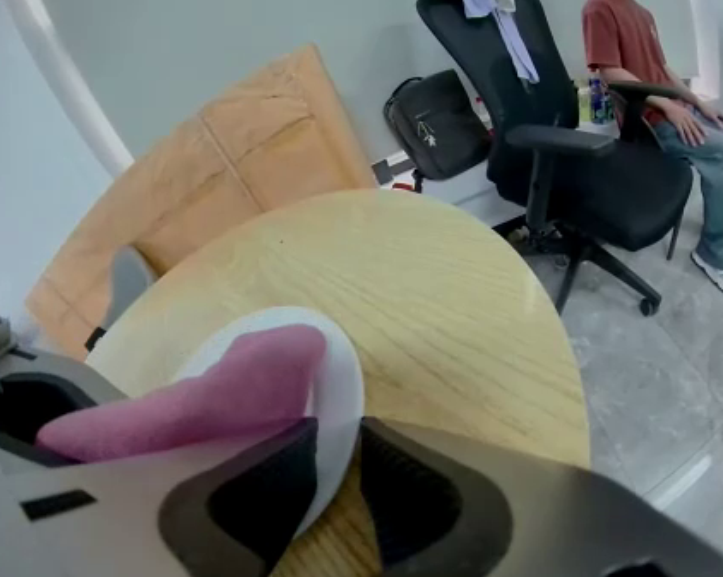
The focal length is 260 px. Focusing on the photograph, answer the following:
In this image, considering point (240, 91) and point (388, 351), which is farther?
point (240, 91)

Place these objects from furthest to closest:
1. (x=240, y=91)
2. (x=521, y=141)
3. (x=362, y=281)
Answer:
(x=240, y=91), (x=521, y=141), (x=362, y=281)

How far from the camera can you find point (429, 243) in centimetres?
19.3

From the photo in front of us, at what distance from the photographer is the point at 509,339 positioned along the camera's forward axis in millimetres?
120

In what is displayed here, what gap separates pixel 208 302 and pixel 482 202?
109.1 cm

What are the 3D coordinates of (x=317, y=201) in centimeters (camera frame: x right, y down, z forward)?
(-6.4, -13.1, 36.8)

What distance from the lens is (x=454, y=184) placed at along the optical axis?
96.2cm

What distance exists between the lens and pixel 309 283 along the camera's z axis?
0.701 feet

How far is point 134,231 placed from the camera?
2.547 feet

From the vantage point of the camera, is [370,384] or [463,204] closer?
[370,384]

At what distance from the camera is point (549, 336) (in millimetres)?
114

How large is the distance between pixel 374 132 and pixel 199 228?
0.813 metres

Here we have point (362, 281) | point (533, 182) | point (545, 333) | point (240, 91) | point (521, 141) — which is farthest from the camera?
point (240, 91)

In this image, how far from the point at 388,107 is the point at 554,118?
0.614 metres

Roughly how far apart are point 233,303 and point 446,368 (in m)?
0.193

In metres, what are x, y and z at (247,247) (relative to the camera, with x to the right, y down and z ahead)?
(-0.158, -0.058, 0.334)

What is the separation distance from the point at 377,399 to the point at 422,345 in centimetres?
3.8

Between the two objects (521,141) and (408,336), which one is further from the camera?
(521,141)

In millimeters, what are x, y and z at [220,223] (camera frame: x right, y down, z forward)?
(-515, -242, 847)

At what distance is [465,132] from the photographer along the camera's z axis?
890mm

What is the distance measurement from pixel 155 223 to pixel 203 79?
1.931 feet

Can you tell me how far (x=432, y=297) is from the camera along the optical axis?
0.158 meters

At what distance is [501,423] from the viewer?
95 millimetres
